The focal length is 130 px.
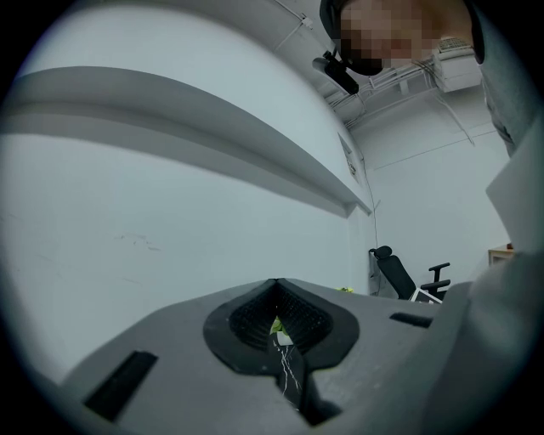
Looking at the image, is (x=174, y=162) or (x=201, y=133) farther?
(x=201, y=133)

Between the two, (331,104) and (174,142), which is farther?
(331,104)

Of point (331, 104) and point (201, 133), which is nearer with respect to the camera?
point (201, 133)

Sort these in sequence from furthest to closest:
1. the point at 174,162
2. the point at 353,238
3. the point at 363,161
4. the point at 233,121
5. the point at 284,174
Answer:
the point at 363,161 → the point at 353,238 → the point at 284,174 → the point at 233,121 → the point at 174,162

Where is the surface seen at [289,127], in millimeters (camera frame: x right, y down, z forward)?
(71, -388, 490)

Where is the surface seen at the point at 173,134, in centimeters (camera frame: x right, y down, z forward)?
(-33.8, -27.8, 32.8)

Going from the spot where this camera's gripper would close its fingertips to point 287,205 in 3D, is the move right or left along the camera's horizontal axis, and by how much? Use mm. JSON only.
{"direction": "right", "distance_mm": 65}

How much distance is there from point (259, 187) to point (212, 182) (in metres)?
0.197

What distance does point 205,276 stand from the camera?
335 mm

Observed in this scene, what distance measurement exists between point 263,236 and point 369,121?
8.833 ft

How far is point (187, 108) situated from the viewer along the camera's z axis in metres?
0.291

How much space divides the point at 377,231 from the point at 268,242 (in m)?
1.725

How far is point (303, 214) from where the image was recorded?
0.702 metres

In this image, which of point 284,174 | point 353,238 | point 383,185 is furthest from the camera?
point 383,185

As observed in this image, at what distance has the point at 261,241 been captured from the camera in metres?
0.491

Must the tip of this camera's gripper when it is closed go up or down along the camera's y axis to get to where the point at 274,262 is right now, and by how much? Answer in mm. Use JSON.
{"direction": "down", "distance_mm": 141}

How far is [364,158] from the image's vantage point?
5.582ft

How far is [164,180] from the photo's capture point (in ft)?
0.995

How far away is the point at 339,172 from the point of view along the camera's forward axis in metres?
0.801

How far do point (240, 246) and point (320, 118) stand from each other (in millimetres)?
1151

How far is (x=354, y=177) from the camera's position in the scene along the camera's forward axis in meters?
1.311

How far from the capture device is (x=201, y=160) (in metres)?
0.386

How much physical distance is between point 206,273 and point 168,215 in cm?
20.3

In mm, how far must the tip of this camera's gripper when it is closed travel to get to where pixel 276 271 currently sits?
441

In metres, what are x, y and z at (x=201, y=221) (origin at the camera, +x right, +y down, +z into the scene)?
(-0.219, 0.016, 0.360)

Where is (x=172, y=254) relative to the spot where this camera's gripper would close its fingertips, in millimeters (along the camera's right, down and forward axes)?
(-283, 52, 180)

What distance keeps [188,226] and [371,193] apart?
2122 millimetres
